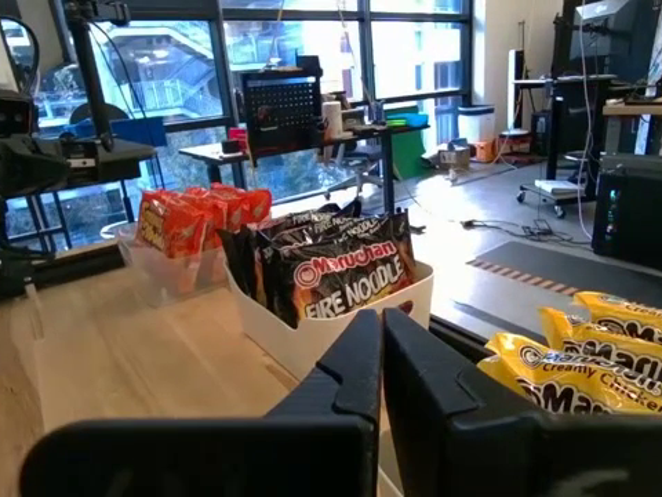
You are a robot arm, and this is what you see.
Question: Please tell me the depth of the point at (417, 90) as seen from the camera. Round it.
Answer: Around 512 centimeters

Question: Please tell me the depth of the point at (473, 301) as seen from the camera. Round it.
Answer: Around 227 centimeters

Question: Please tell me the depth of the point at (624, 167) as seen from the camera. Round it.
Answer: Around 255 centimeters

Question: Please tell me the depth of the point at (195, 80) as seen from the camera. Round it.
Answer: Around 367 centimeters

Question: Please tell me the depth of the point at (465, 182) as seen from the camera. Round it.
Answer: Around 463 centimeters

Question: Please tell me the depth of the point at (437, 202) as seen from the camera. Round it.
Answer: Around 406 centimeters

Question: Estimate depth: the point at (426, 144). Round it.
Answer: Around 526 centimeters

Question: What is the true 3D distance from the point at (437, 202) to the point at (195, 80)? Round it.
Answer: Around 232 centimeters

